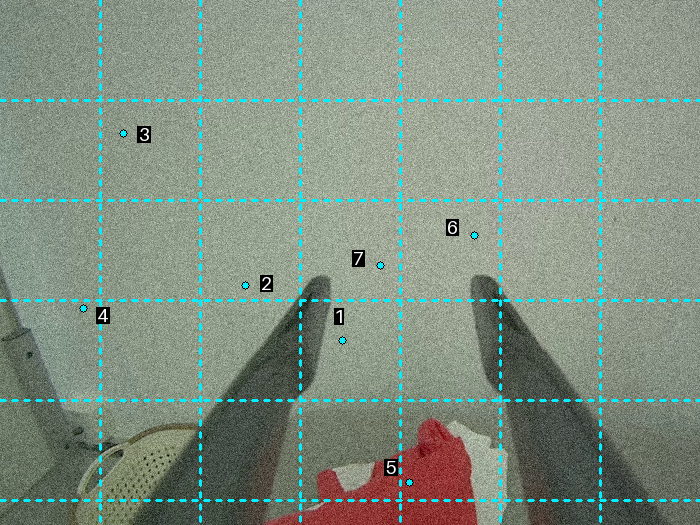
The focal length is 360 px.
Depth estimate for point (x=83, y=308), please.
It's 67.1 cm away.
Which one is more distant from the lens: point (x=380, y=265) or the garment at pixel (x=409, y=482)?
Point (x=380, y=265), by depth.
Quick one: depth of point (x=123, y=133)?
It's roughly 56.3 cm from the lens.
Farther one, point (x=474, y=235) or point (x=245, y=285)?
Point (x=245, y=285) is deeper.
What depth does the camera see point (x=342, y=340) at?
Close to 56.3 cm.
